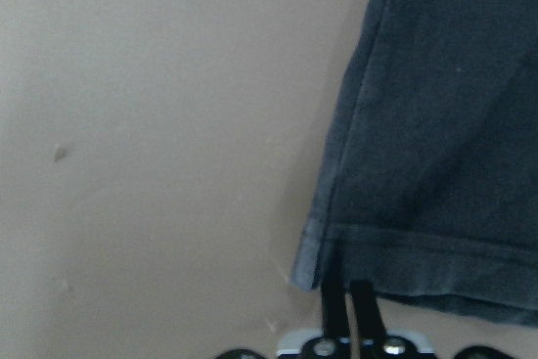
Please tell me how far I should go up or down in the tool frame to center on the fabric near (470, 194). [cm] Go 3.8 centimetres up.
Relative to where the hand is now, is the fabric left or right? It's right for the fabric.
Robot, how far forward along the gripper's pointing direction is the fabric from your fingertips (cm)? Close to 0.8 centimetres.
